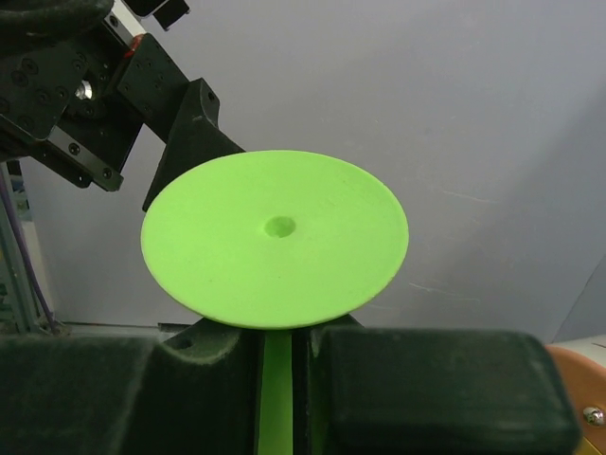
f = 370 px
When you look at this photo, can you tell me which of the two, pixel x=284, y=421 or pixel x=561, y=60, is positioned farther away from the camera that took it?
Answer: Pixel x=561, y=60
When you look at this photo, can you tell me which of the two, pixel x=551, y=54 or pixel x=89, y=412, is positioned farther away from the camera that took it?
Answer: Pixel x=551, y=54
When you look at this photo, can you tell me which of the two, pixel x=506, y=202 or pixel x=357, y=98, is positioned farther away from the camera that took it?
Answer: Pixel x=506, y=202
What's the range from the camera to pixel x=151, y=242?
Answer: 98 mm
